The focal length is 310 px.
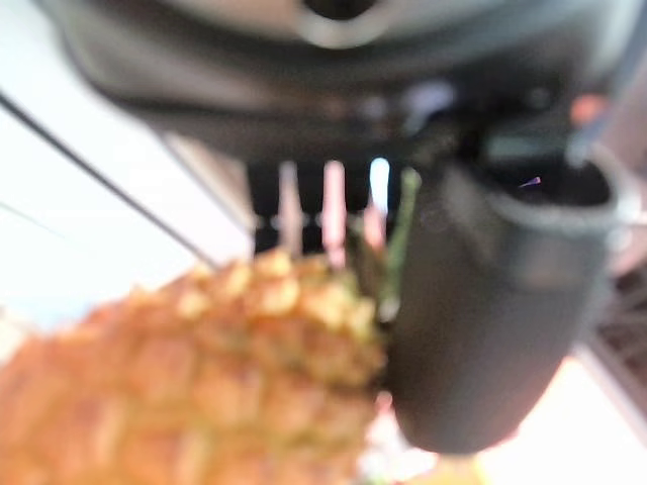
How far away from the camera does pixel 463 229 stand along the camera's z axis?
0.062 meters

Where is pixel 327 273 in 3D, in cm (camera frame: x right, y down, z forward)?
(-0.4, 0.7, 10.8)

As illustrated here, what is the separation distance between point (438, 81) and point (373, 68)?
0.53 inches

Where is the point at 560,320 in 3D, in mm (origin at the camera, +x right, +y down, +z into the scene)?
(48, 14, 65)

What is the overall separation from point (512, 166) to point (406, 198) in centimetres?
5.3

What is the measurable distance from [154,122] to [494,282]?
0.289ft

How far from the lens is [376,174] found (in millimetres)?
131

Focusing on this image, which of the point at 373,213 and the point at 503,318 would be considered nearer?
the point at 503,318

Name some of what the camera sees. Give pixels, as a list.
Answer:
- fruit (202,375)

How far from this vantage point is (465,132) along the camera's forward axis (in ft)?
0.227

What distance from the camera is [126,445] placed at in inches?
2.60

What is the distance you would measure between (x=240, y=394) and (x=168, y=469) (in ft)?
0.064

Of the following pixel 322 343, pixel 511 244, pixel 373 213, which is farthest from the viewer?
pixel 373 213

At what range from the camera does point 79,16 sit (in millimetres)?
57

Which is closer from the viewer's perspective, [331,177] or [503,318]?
[503,318]

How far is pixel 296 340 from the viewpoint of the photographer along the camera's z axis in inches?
3.46

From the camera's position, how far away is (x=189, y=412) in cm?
7.2

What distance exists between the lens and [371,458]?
24.4 cm
